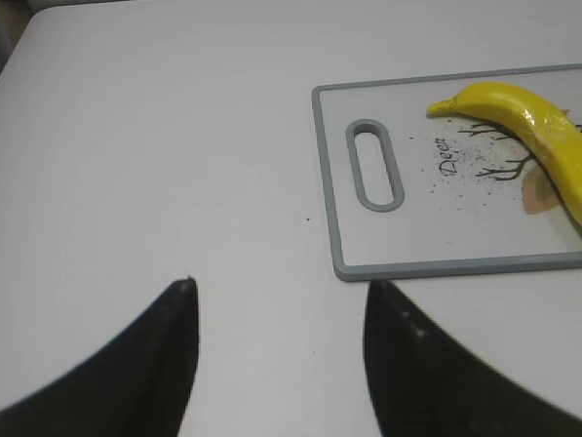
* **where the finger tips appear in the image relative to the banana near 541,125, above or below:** below
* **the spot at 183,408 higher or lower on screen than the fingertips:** lower
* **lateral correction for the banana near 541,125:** right
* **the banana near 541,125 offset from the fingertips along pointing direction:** 30.7 centimetres
